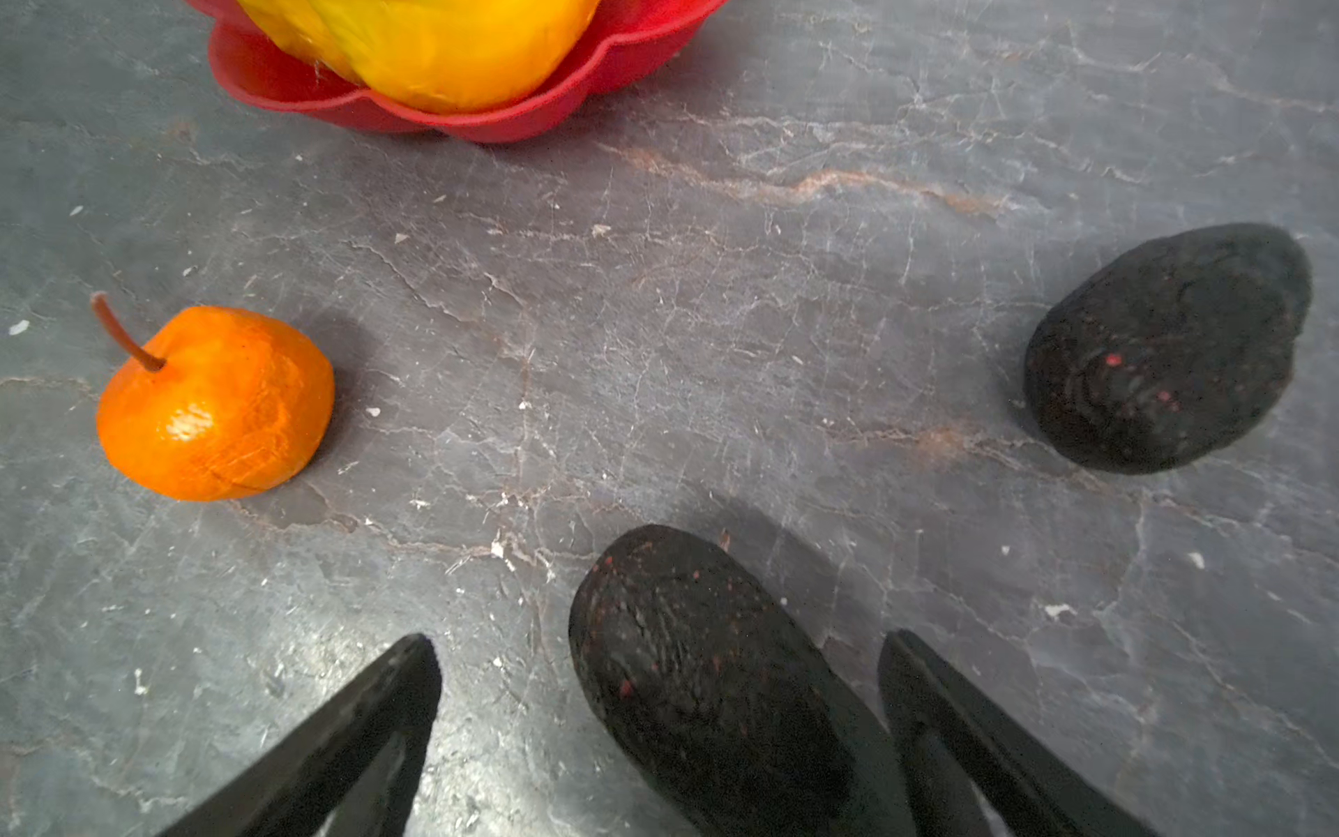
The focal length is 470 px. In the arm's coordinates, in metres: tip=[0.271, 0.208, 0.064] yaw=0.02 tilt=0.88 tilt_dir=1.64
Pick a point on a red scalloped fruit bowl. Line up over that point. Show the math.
Red scalloped fruit bowl: at (634, 36)
Where the gripper would land: (656, 663)
Offset right in the picture ≈ -0.005 m
Offset up in the picture ≈ 0.183 m
Picture right, in the arm's axes = (cos(yaw), sin(yaw)) = (cos(0.02), sin(0.02)) = (1.000, 0.020)
Picture up, in the arm's axes = (-sin(yaw), cos(yaw)) = (-0.020, 1.000)
Move = offset right · picture right + offset up · picture up = -0.005 · (1.000, 0.020) + 0.183 · (-0.020, 1.000) = (-0.009, 0.183) m
Goal = tip + move = (0.271, 0.208) + (-0.009, 0.183) = (0.262, 0.391) m
Length of the move = √((-0.009)² + 0.183²) = 0.183 m
Lined up already (within 0.02 m)? 0.183 ≥ 0.02, so no
